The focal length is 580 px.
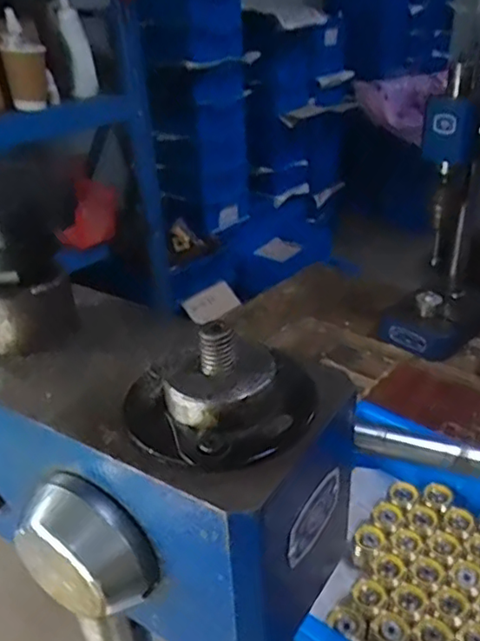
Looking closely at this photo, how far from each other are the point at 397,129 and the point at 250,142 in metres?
0.721

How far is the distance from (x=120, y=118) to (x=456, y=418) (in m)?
1.006

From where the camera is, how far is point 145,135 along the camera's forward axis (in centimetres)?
136.6

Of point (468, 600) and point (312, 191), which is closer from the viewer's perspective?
point (468, 600)

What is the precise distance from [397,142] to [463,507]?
82.96 inches

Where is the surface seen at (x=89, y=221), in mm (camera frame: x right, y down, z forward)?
(-325, -215, 1320)

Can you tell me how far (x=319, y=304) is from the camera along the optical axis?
1.033 meters

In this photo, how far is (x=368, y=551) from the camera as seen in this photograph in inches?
19.03

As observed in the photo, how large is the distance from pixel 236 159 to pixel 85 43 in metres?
0.775

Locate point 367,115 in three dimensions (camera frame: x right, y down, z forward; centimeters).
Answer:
(51.1, -81.5, 232.5)

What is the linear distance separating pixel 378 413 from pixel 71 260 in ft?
3.090

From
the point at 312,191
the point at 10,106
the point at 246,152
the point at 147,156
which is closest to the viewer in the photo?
the point at 10,106

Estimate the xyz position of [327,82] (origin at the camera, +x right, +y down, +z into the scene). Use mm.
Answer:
(331, -883, 2199)

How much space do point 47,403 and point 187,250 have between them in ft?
5.134

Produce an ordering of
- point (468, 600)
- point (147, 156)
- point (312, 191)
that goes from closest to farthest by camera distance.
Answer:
1. point (468, 600)
2. point (147, 156)
3. point (312, 191)

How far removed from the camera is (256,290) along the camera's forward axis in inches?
78.17

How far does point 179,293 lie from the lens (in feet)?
5.946

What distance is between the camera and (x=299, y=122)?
7.161 feet

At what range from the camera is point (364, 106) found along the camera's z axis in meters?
2.310

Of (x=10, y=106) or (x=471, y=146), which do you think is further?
(x=10, y=106)

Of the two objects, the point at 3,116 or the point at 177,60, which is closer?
the point at 3,116

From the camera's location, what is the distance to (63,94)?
1308mm

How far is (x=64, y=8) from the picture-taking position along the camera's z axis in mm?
1229
